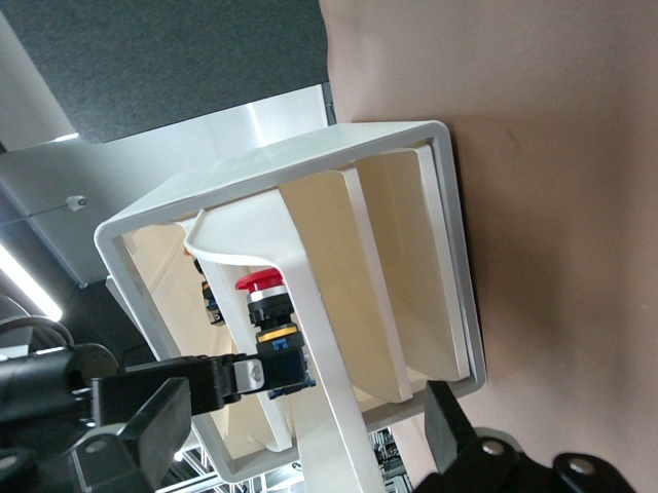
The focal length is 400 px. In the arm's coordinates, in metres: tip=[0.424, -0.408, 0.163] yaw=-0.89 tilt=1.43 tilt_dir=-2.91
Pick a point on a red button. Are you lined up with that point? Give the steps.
Red button: pixel (269, 300)
Going straight down, the gripper lands at: (654, 273)
Gap right in the image ≈ -0.082 m
Gap up in the image ≈ -0.117 m
Image right, in the arm's axes = (cos(yaw), sin(yaw)) = (cos(-0.89), sin(-0.89)) = (0.629, -0.777)
Image up, in the arm's axes = (-sin(yaw), cos(yaw)) = (0.777, 0.629)
Move = gap right · image right + gap up · image up = -0.082 · (0.629, -0.777) + (-0.117) · (0.777, 0.629) = (-0.142, -0.010) m
Goal = tip + move = (0.424, -0.408) + (-0.142, -0.010) = (0.282, -0.418) m
Length of the move = √((-0.142)² + (-0.010)²) = 0.142 m
Lined up (within 0.02 m)? 0.142 ≥ 0.02, so no
